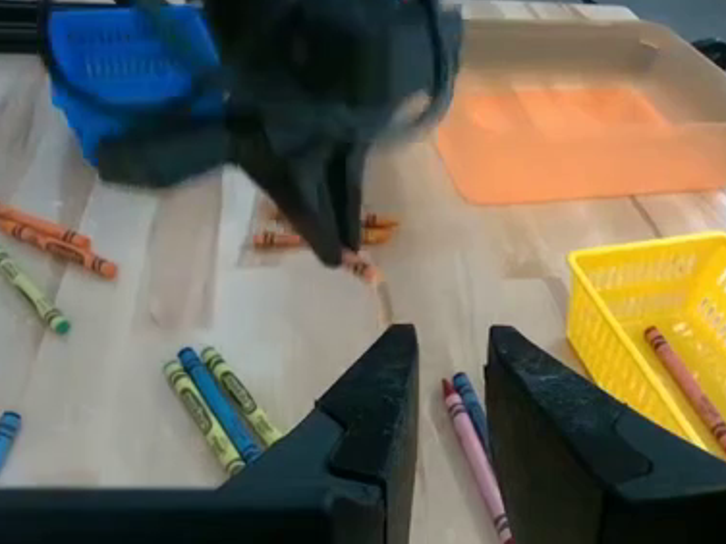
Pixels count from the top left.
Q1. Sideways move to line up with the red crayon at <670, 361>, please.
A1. Right: 14.2 cm

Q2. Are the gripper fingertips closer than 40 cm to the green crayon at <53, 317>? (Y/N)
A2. Y

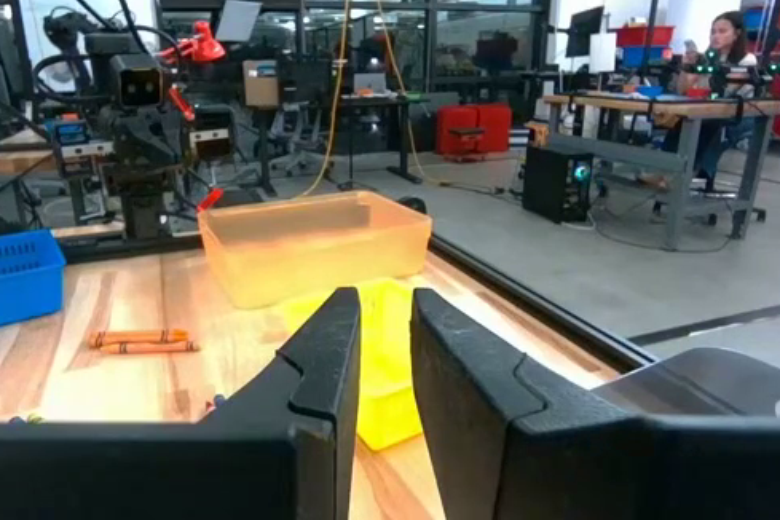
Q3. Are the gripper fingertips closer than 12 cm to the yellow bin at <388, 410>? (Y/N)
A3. N

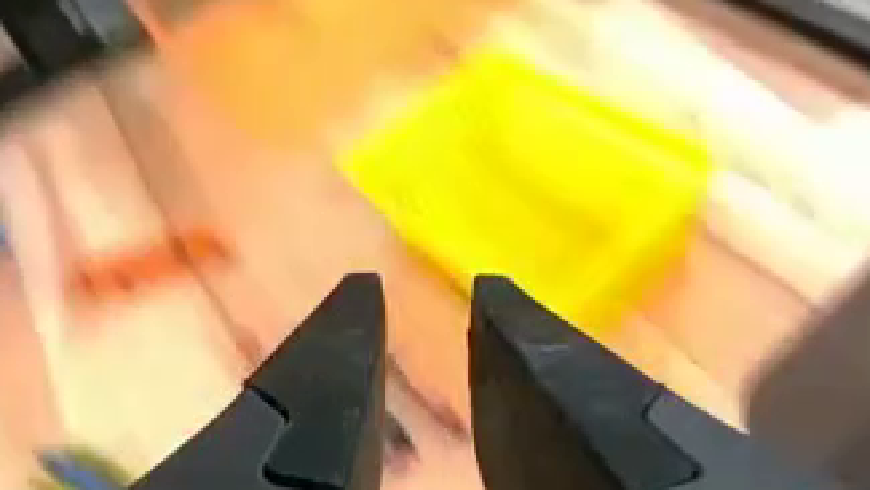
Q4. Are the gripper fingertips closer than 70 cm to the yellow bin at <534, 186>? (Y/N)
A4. Y

